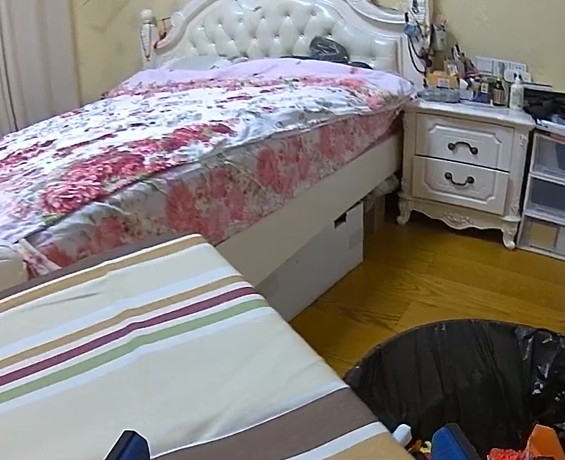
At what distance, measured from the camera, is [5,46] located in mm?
2315

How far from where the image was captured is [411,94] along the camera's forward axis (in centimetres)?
163.6

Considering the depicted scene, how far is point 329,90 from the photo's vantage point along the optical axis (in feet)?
4.693

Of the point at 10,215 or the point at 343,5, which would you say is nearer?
the point at 10,215

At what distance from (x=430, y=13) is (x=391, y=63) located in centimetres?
33.2

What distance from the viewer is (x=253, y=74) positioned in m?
1.927

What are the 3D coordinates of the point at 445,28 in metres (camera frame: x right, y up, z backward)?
(0.754, 1.008, -1.820)

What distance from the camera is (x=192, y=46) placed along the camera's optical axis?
254.4cm

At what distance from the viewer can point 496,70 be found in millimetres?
1796

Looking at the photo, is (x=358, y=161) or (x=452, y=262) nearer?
(x=358, y=161)

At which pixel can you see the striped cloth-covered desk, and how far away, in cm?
(15,387), 24.2 cm

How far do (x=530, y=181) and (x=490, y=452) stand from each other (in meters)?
1.543

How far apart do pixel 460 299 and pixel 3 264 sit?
1324 mm

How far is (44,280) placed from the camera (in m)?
0.377

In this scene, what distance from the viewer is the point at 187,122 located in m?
1.029

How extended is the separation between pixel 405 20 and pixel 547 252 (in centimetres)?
124.9

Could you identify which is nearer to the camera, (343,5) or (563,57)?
(563,57)

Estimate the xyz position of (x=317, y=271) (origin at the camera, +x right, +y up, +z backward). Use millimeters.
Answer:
(113, -132, -1367)
